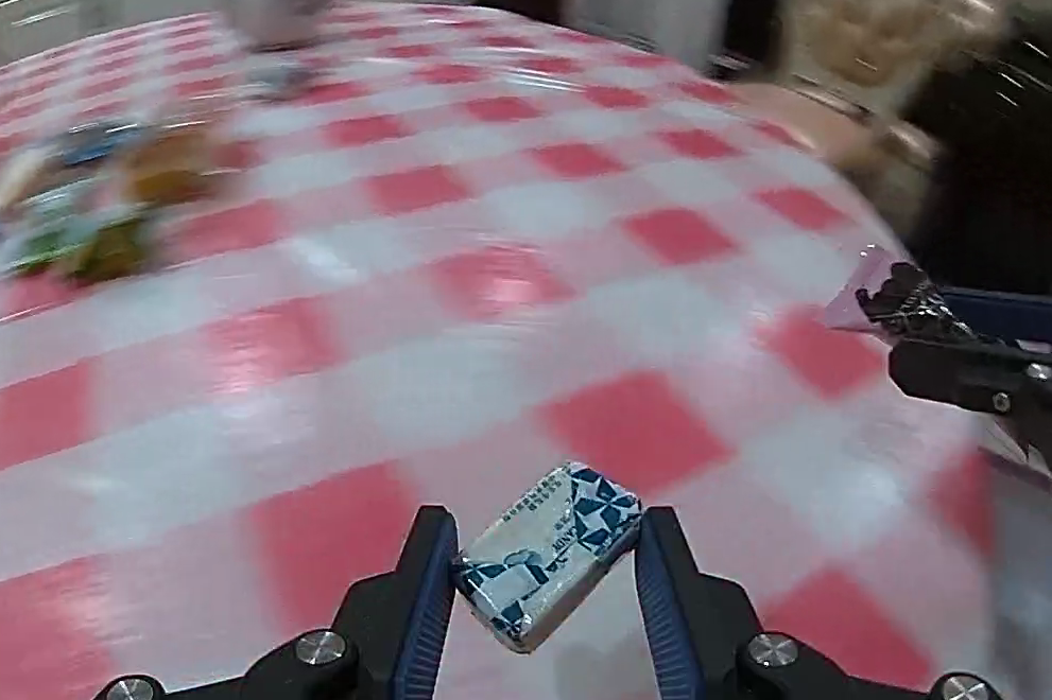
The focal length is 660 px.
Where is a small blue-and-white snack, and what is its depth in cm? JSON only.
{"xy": [532, 567], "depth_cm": 10.3}
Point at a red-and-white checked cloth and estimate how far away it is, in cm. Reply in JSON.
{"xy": [514, 247], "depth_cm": 33.7}
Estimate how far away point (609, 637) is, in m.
0.177
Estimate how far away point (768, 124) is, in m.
0.543
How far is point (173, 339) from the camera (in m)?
0.263
